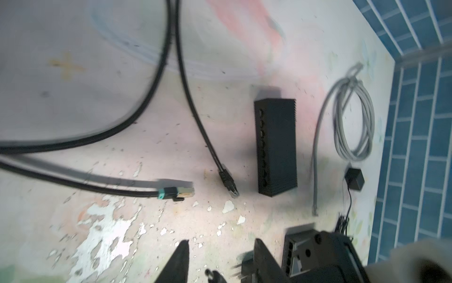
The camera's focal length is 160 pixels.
The maximum extent of the black ribbed box is roughly 13.7 centimeters.
